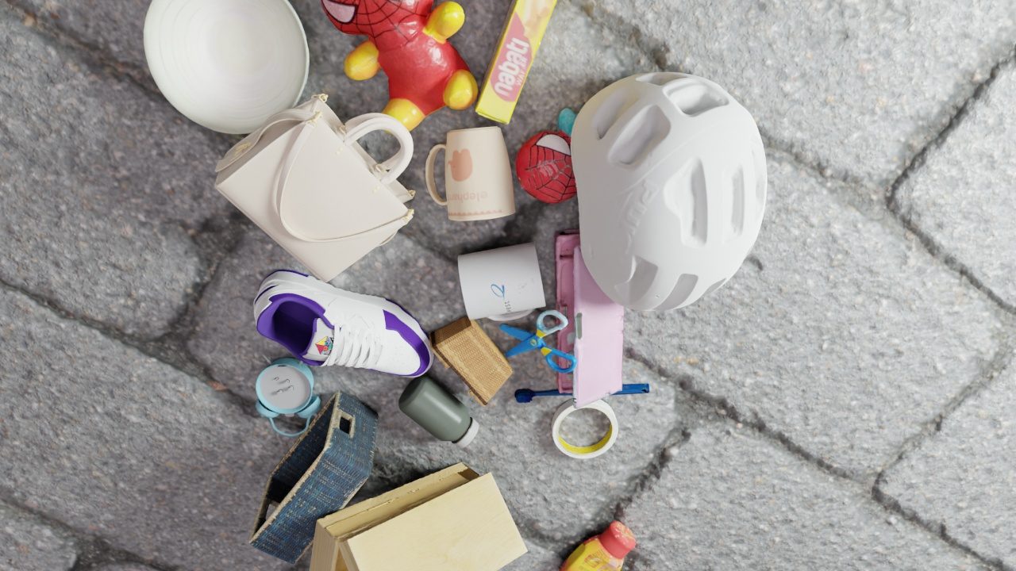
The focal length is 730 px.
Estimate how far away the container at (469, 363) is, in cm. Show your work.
Edge pixels: (436, 329), (496, 393)
Physical size ≈ 11.6 cm
Size in the image = √((496 − 436)² + (393 − 329)²) = 88 px
Depth = focal length × physical size ÷ size in the image = 730 × 11.6 ÷ 88 = 96.2 cm
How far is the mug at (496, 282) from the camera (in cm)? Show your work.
Edge pixels: (461, 291), (541, 276)
Physical size ≈ 10.4 cm
Size in the image = √((541 − 461)² + (291 − 276)²) = 81 px
Depth = focal length × physical size ÷ size in the image = 730 × 10.4 ÷ 81 = 93.7 cm
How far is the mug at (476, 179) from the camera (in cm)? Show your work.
Edge pixels: (470, 128), (470, 221)
Physical size ≈ 11.2 cm
Size in the image = 221 − 128 = 93 px
Depth = focal length × physical size ÷ size in the image = 730 × 11.2 ÷ 93 = 87.9 cm
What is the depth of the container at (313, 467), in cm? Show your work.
Edge pixels: (372, 409), (262, 551)
Physical size ≈ 24.2 cm
Size in the image = √((372 − 262)² + (551 − 409)²) = 180 px
Depth = focal length × physical size ÷ size in the image = 730 × 24.2 ÷ 180 = 98.1 cm
